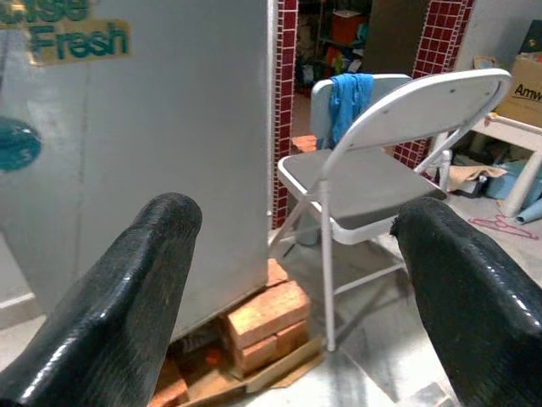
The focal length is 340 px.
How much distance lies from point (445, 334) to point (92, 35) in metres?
0.465

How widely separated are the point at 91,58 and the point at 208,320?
0.599 metres

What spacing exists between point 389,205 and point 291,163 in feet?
1.009

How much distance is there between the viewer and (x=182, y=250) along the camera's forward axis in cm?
8.7

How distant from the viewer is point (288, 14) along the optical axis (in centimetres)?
96.8

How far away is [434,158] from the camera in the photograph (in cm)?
94.9

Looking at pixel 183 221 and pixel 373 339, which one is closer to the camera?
pixel 183 221

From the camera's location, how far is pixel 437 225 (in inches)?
3.24

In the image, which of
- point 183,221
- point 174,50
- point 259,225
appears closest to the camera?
point 183,221

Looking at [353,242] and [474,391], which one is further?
[353,242]

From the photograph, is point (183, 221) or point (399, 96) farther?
point (399, 96)

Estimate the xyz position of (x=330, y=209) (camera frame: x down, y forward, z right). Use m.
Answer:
(0.024, 0.826, 0.149)

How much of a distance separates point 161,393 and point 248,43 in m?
0.777

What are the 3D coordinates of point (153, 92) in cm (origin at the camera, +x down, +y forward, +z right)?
(-15.0, 47.6, -16.2)

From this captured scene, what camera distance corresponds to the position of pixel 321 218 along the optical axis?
801 mm

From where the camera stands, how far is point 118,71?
17.15 inches

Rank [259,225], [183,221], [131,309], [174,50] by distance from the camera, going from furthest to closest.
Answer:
[259,225] → [174,50] → [183,221] → [131,309]

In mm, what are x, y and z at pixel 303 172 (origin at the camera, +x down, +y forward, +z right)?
(-77, 965, 97)

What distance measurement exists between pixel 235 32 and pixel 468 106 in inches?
21.07

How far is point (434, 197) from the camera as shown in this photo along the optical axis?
0.898 m

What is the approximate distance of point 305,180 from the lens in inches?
36.63

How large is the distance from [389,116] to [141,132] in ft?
1.430

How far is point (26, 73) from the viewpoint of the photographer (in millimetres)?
379
